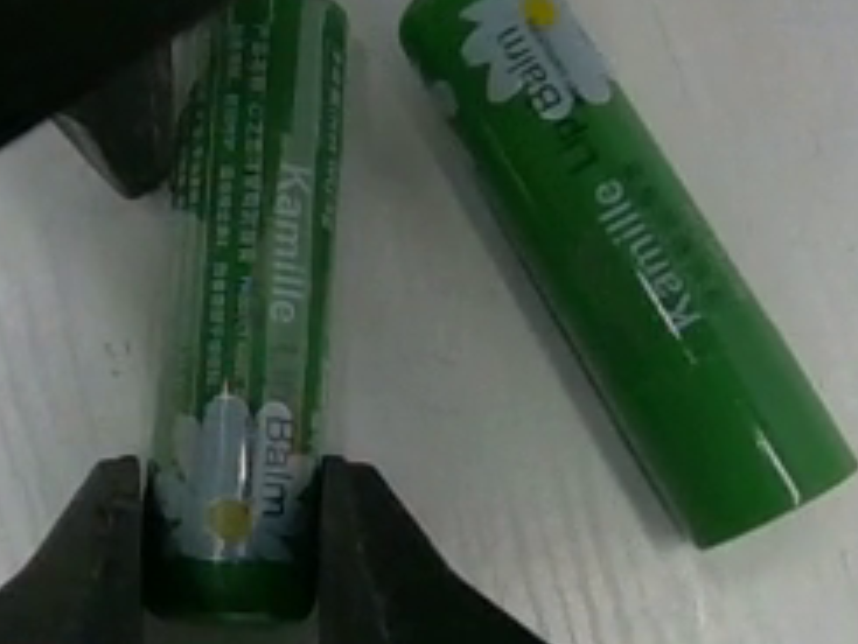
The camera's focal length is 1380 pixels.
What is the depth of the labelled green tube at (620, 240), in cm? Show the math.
Physical span ≈ 1.8 cm
Edge pixels: (540, 289), (690, 199)
Apparent span = sqrt((690 - 540)^2 + (289 - 199)^2) = 175 px
Depth = focal length * physical span / apparent span = 1380 * 1.8 / 175 = 14.2 cm
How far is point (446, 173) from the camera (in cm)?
16.2
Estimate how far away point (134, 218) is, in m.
0.161
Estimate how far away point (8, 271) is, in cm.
16.0
